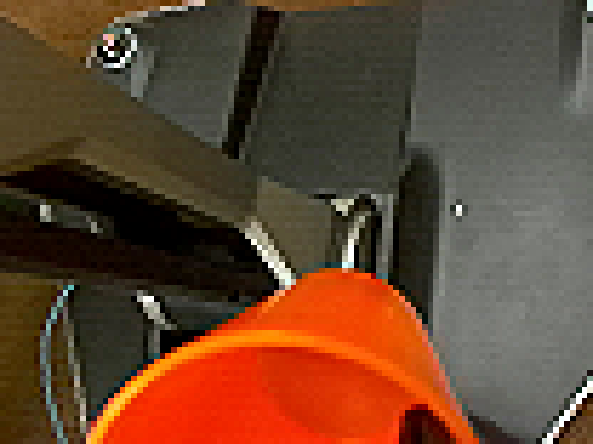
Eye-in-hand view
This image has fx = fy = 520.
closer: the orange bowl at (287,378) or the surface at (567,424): the orange bowl at (287,378)
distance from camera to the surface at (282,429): 0.163 m
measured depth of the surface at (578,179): 0.379 m
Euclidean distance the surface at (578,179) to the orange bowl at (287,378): 0.321 m
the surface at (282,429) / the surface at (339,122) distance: 0.399 m
